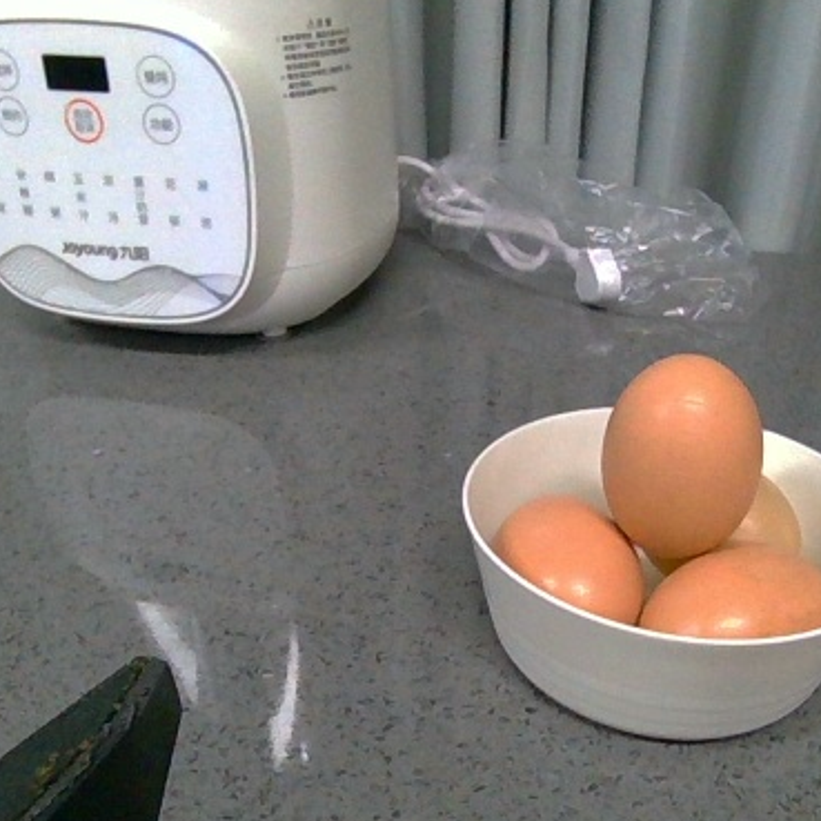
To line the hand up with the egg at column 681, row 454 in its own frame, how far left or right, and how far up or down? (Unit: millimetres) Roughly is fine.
right by 51 and down by 36
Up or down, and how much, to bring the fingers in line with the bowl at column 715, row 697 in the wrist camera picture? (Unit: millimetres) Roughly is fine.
down by 79
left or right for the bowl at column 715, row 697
right
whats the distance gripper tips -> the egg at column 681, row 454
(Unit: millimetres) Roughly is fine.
138
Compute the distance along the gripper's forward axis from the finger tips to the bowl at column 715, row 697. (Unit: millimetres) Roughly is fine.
82
